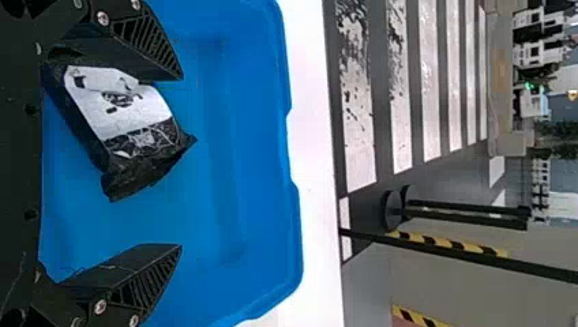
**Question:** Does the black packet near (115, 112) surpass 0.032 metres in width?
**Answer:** yep

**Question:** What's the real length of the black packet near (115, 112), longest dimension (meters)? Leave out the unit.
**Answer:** 0.101

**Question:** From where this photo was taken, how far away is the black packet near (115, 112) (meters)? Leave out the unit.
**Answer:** 0.218

